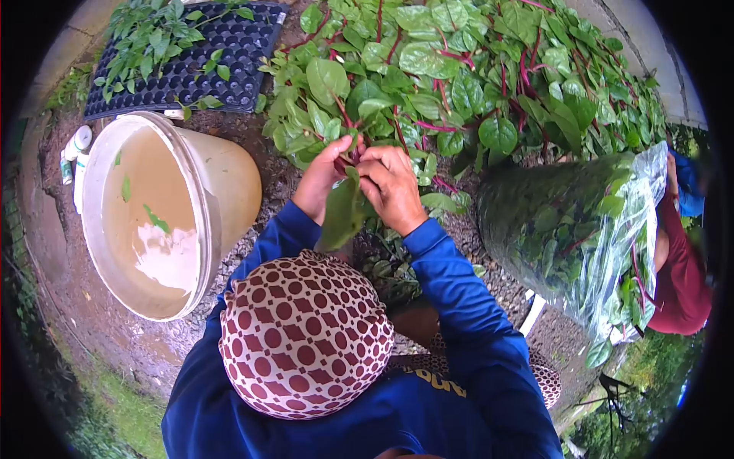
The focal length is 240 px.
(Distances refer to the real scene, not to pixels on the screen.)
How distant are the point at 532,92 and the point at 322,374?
53.0 cm

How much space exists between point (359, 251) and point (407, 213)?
0.28 meters

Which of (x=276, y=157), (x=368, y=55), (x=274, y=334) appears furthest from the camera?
(x=276, y=157)

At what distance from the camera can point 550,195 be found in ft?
0.98

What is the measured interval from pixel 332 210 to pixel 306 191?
49 mm

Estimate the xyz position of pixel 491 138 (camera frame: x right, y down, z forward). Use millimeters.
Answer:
(247, -178, 379)

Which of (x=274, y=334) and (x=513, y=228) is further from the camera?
(x=513, y=228)

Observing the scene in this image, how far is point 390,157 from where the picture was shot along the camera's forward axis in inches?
11.42

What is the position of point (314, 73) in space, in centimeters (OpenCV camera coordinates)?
(-8.2, -26.3, 32.4)

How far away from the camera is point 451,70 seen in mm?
351

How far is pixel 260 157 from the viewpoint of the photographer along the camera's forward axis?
1.540 ft

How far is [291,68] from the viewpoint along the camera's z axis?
330mm

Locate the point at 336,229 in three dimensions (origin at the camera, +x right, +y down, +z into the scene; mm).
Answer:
(-33, -1, 289)

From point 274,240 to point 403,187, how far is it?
0.19 m

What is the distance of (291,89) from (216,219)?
0.860 feet

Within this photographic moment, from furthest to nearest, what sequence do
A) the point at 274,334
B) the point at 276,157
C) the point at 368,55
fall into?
the point at 276,157 > the point at 368,55 > the point at 274,334

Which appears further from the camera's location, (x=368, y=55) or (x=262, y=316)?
(x=368, y=55)

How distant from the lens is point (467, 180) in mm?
559

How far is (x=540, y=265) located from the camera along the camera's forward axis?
1.088 ft

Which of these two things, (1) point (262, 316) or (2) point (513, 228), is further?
(2) point (513, 228)

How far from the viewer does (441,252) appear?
0.31 m

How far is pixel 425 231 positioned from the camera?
0.32 metres

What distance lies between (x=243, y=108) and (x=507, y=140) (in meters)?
0.52
